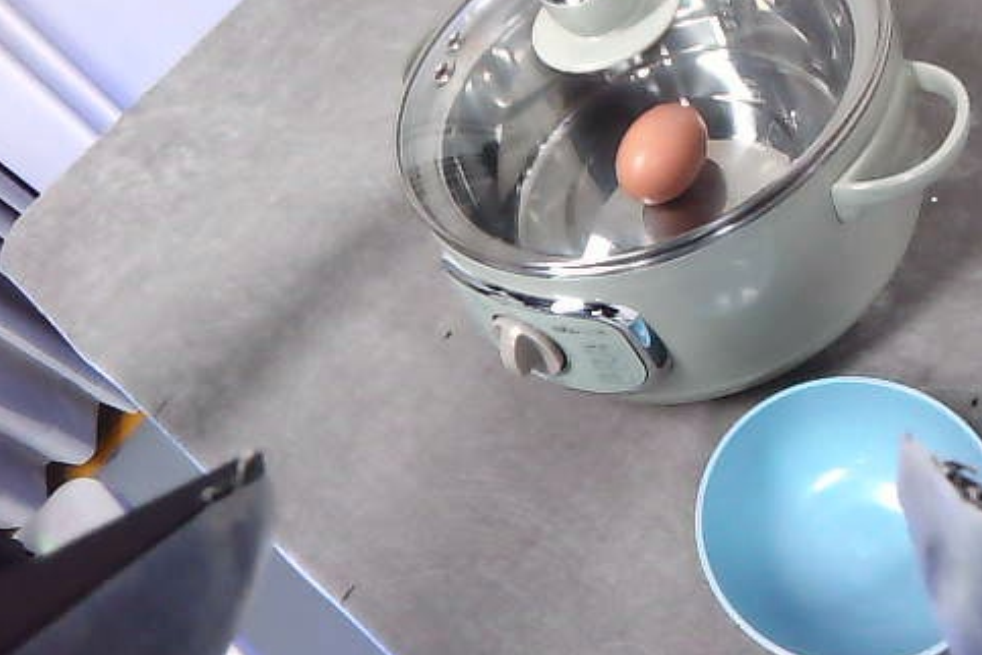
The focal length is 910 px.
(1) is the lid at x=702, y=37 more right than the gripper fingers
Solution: yes
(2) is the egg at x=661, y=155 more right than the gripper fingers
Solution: yes
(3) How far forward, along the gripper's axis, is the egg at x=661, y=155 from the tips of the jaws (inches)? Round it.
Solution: 13 inches
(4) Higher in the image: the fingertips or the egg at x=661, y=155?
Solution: the egg at x=661, y=155
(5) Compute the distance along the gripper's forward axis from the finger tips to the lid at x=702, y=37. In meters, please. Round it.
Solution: 0.41 meters
